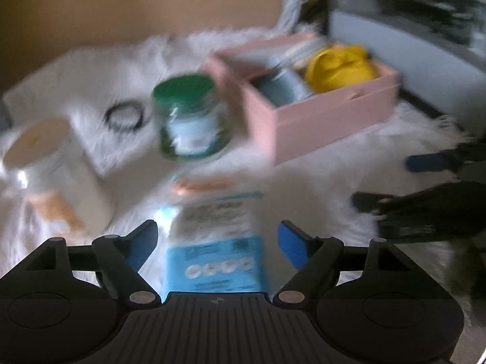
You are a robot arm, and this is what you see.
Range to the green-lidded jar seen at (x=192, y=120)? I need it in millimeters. 230
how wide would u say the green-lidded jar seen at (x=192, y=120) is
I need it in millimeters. 70
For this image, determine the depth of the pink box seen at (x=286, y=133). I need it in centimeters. 23.6
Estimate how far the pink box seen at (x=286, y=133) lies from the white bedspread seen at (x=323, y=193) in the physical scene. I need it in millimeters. 71
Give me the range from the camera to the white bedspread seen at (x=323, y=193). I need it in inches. 9.2
